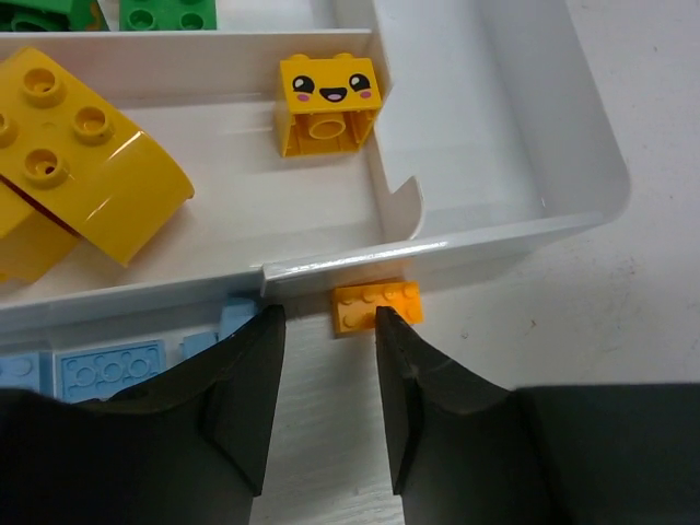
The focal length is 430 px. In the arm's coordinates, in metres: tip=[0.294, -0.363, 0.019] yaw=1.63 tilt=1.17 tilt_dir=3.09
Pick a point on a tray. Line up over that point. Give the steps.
Tray: at (514, 228)
Spot straight below the gripper: (333, 317)
Gap right in the picture ≈ 0.051 m
Gap up in the picture ≈ 0.024 m
Picture right, in the arm's axes = (cos(yaw), sin(yaw)) = (cos(1.63), sin(1.63)) = (-0.059, 0.998)
Picture up, in the arm's axes = (-sin(yaw), cos(yaw)) = (-0.998, -0.059)
Move = gap right · picture right + gap up · picture up = 0.051 · (-0.059, 0.998) + 0.024 · (-0.998, -0.059) = (-0.027, 0.049) m
New position = tip + move = (0.294, -0.363) + (-0.027, 0.049) = (0.267, -0.314) m
Length of the move = √((-0.027)² + 0.049²) = 0.056 m
Already lined up (within 0.02 m)? 0.056 ≥ 0.02, so no
